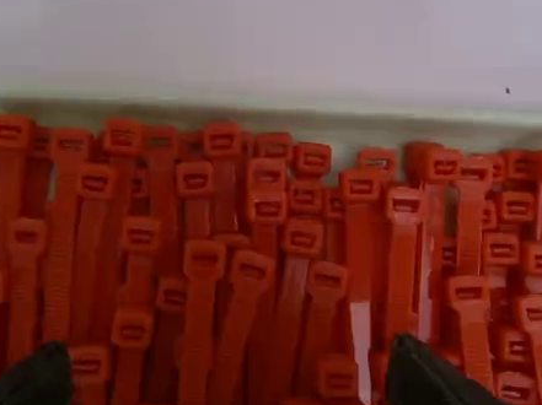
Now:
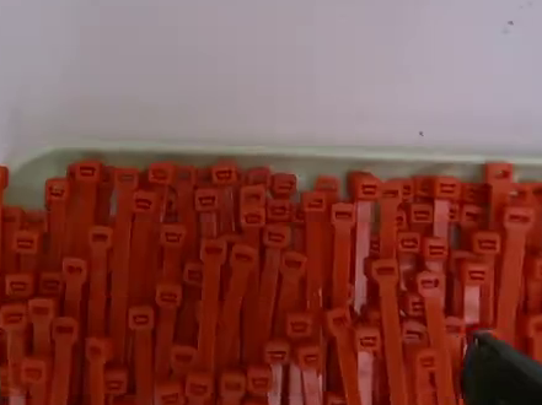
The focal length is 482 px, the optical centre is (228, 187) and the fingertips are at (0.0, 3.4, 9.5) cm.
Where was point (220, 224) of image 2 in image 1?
[214, 216]
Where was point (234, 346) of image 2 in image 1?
out of view
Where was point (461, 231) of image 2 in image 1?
out of view
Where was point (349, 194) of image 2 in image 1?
[409, 175]
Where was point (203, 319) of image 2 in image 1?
[187, 367]
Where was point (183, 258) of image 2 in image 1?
[157, 269]
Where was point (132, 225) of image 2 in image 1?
[77, 216]
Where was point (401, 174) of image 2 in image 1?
[484, 147]
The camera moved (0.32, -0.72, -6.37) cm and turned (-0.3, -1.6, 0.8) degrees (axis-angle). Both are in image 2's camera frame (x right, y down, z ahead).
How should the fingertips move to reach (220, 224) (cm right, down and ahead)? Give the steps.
Match in image 1: (214, 216)
Lens distortion: small
Without the rotation = (214, 216) rotated by (0.3, 1.6, -0.8) degrees = (228, 214)
Parallax in y = 214 - 224 = -10 px
Pixels from centre = 214 - 187 = 27 px
Depth = (focal length * move down - pixels from centre * move ahead) / parallax = (482 * (-0.72) - 27 * (-6.37)) / (-10) = (-347.04 - (-171.99)) / (-10) = -175.05 / (-10) = 17.5 cm
Right of the camera = (x - centre x) * depth / focal length = (220 - 228) * 17.5 / 482 = -0.3 cm
Down from the camera = (y - centre y) * depth / focal length = (224 - 187) * 17.5 / 482 = 1.3 cm
From the fingertips = (right, down, depth) - fingertips = (-0.3, 1.3, 17.5) - (0.0, 3.4, 9.5) = (-0.3, -2.1, 8.0) cm
Between the fingers? no
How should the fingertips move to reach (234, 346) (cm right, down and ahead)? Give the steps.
Match in image 1: out of view, so can't triangulate
Depth by eye: about 17.5 cm
Right of the camera = (x - centre x) * depth / focal length = (234 - 228) * 17.5 / 482 = 0.2 cm
Down from the camera = (y - centre y) * depth / focal length = (346 - 187) * 17.5 / 482 = 5.8 cm
From the fingertips = (right, down, depth) - fingertips = (0.2, 5.8, 17.5) - (0.0, 3.4, 9.5) = (0.2, 2.4, 8.0) cm
Between the fingers? no
